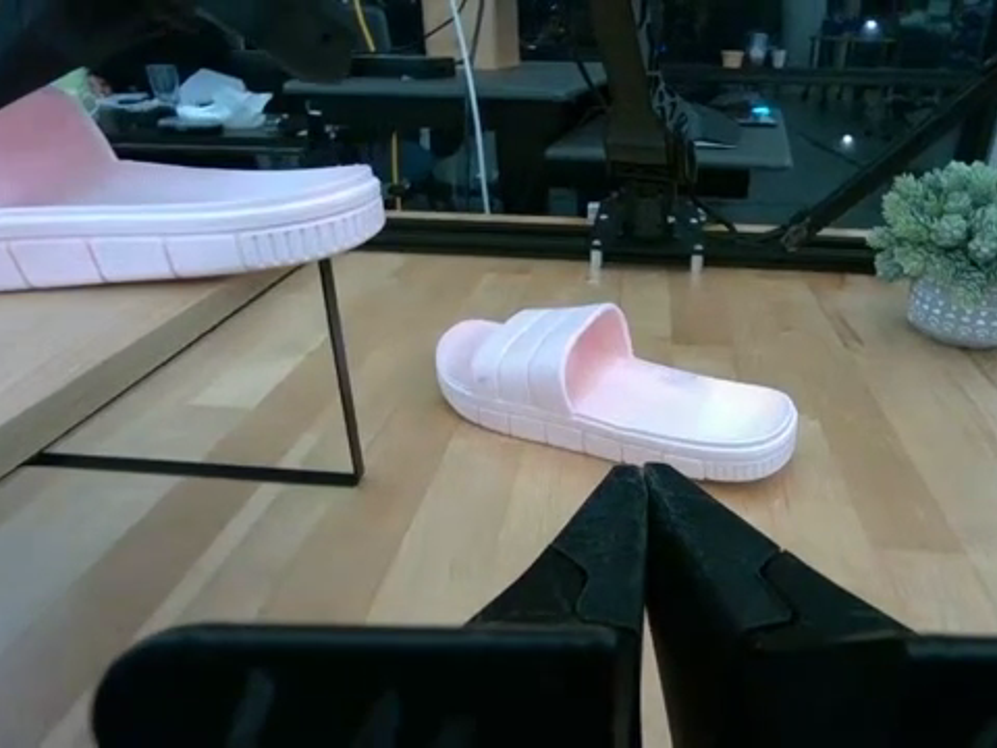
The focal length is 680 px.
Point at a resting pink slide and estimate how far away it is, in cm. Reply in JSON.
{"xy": [545, 375], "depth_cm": 39.6}
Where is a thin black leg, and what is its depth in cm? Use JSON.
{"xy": [187, 468], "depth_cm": 38.3}
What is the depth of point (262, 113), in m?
1.783
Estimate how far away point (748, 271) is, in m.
0.708
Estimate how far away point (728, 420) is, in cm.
39.0
